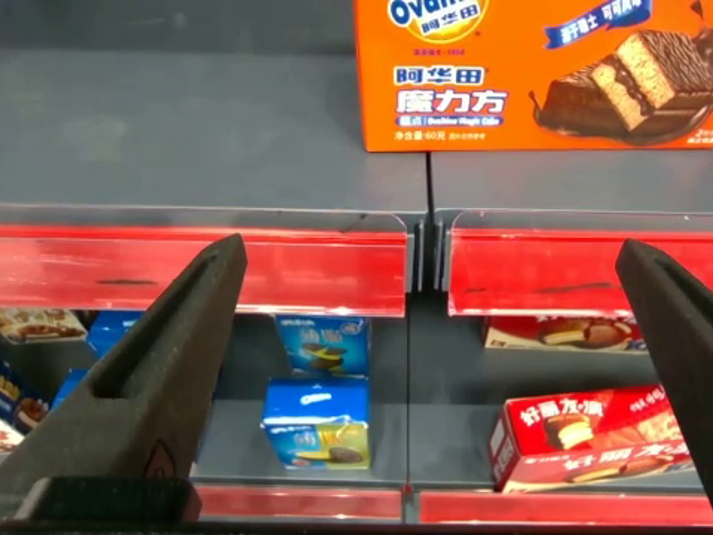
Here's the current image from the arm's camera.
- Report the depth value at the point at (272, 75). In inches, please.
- 11.3 inches.
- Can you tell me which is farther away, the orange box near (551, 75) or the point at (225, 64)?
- The point at (225, 64).
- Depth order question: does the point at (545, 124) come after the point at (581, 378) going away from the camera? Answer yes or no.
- No.
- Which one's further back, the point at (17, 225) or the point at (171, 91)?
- The point at (171, 91).
